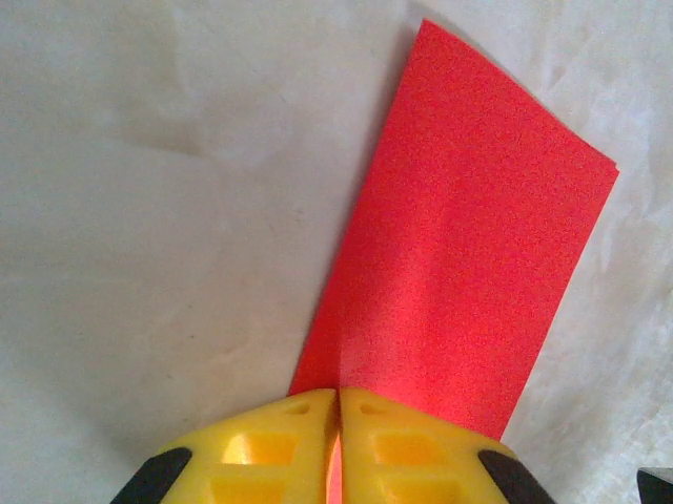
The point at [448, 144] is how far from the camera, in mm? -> About 85 mm
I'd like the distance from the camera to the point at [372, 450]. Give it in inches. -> About 2.5 in
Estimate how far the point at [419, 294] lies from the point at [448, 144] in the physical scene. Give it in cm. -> About 3.4 cm
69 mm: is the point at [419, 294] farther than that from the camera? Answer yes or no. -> Yes
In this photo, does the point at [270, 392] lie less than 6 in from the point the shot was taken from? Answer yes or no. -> Yes
